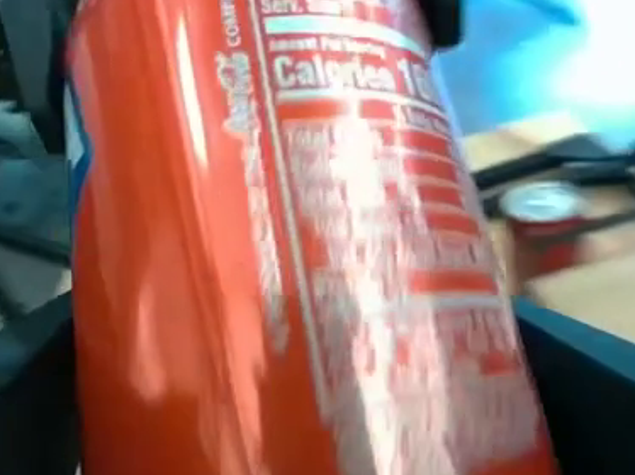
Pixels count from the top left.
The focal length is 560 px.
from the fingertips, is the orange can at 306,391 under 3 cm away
No
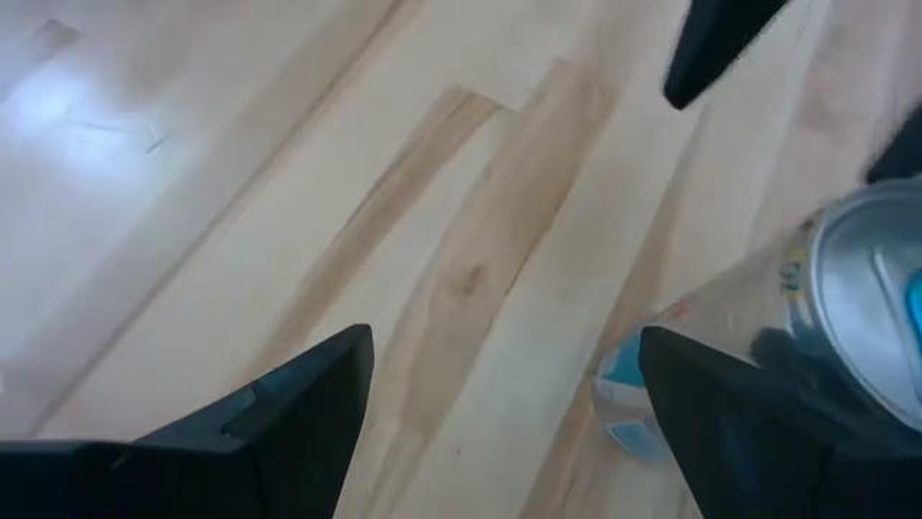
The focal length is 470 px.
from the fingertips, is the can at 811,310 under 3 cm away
No
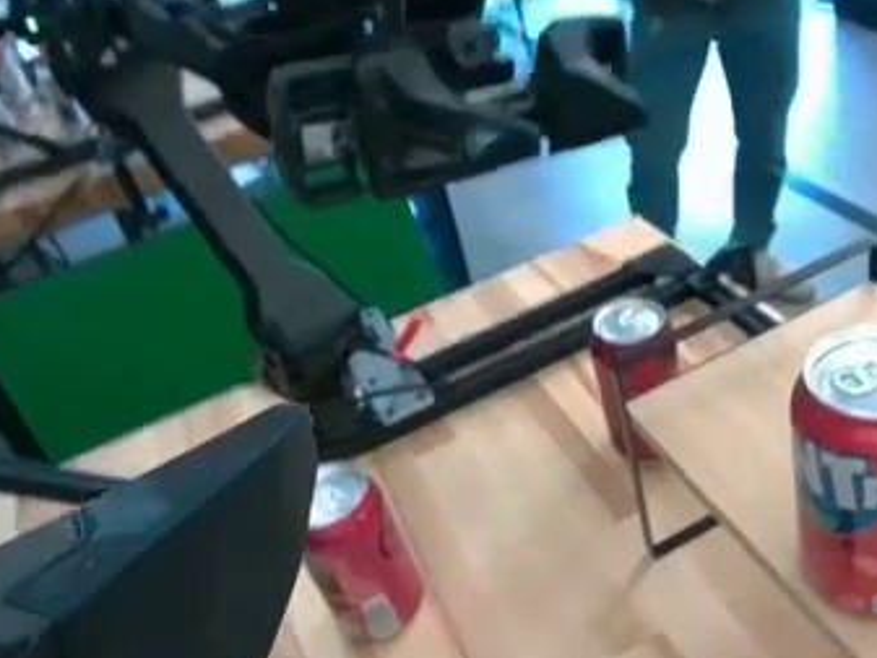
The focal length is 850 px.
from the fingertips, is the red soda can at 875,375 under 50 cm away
Yes
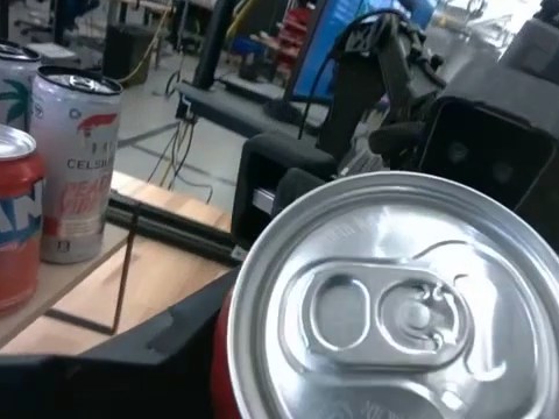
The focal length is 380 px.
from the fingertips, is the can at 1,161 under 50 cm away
Yes
